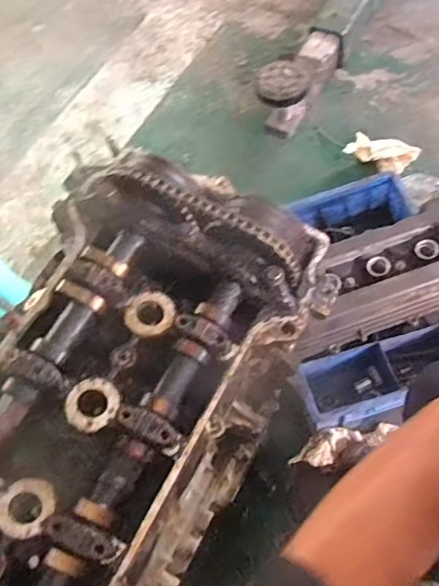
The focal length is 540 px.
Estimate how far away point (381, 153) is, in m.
1.161
